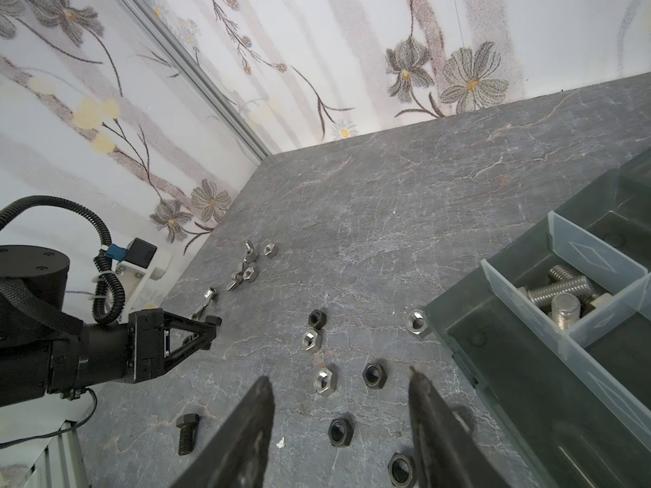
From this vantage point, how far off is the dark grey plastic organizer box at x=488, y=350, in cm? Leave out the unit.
24.0
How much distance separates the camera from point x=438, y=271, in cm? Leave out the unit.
31.0
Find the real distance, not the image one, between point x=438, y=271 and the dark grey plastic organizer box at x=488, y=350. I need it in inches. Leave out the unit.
3.7
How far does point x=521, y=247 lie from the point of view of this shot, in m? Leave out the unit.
0.232
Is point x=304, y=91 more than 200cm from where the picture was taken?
nope
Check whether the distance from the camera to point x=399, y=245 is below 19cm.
nope
